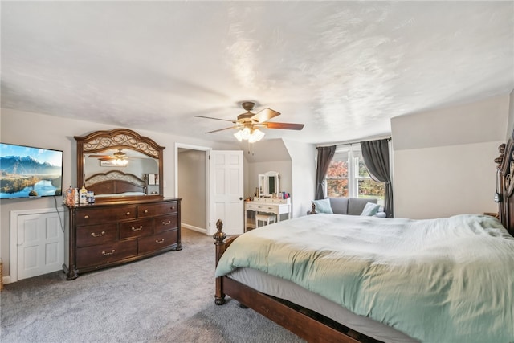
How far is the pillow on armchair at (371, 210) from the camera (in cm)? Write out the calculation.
Endpoints: (360, 215), (379, 205)
Physical size ≈ 43.4 cm
Size in pixels = √((379 − 360)² + (215 − 205)²) = 21 px
Focal length ≈ 220 px
Distance from the camera = focal length × physical size / size in pixels = 220 × 43.4 / 21 = 454.7 cm
